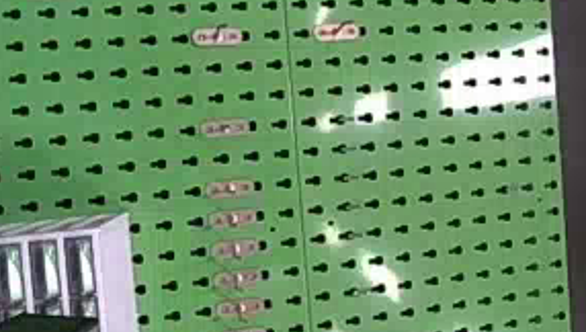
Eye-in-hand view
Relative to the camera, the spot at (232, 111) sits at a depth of 72.4 cm.
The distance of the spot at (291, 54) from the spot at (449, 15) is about 29.0 cm.
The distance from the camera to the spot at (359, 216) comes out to 75.6 cm.
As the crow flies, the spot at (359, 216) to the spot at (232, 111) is 27.6 cm.
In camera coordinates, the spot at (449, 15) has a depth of 75.7 cm.
